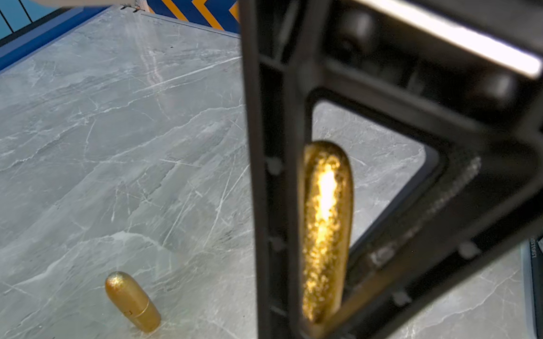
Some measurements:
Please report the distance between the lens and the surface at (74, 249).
Around 316 millimetres.
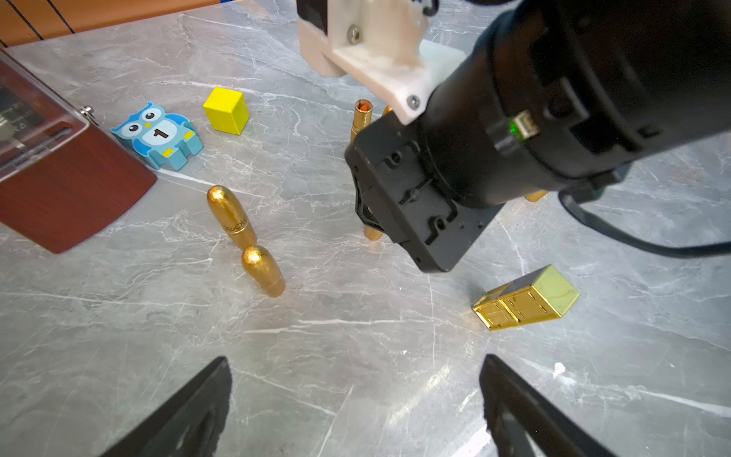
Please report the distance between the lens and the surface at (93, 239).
Around 216 millimetres.
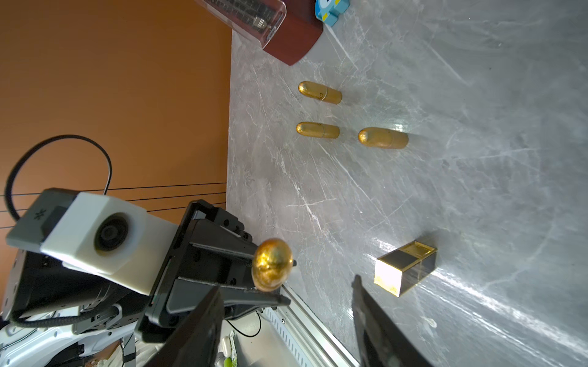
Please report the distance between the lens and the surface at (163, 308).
Around 141 millimetres.
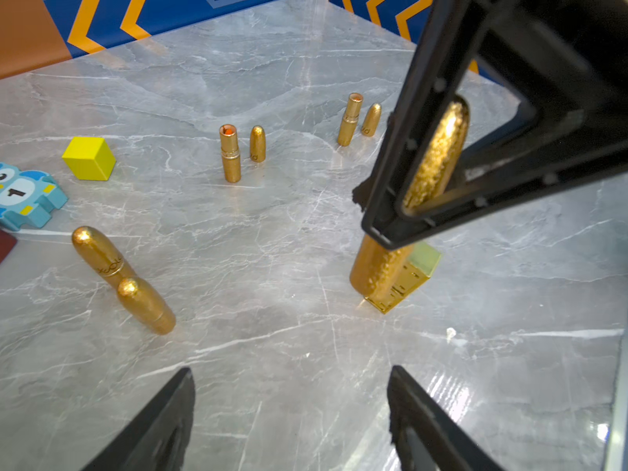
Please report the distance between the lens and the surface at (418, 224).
Around 94 millimetres.
